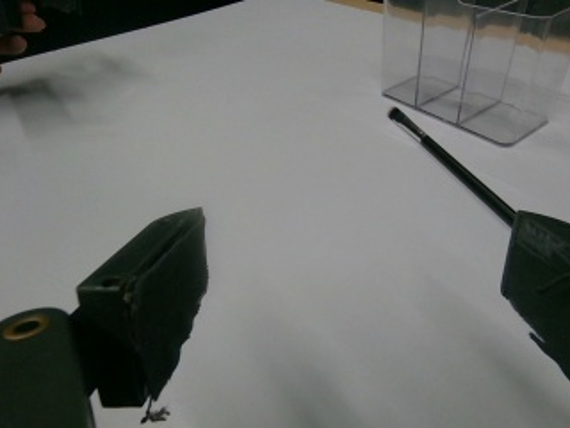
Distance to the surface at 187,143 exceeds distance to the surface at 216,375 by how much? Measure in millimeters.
150 millimeters
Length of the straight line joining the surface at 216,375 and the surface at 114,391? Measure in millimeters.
103 millimeters
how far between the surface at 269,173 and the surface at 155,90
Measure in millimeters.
204 millimeters
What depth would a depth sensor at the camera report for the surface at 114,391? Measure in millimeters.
71 millimeters
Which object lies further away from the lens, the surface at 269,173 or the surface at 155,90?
the surface at 155,90
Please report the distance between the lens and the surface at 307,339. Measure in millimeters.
173 millimeters
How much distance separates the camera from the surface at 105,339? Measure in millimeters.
67 millimeters
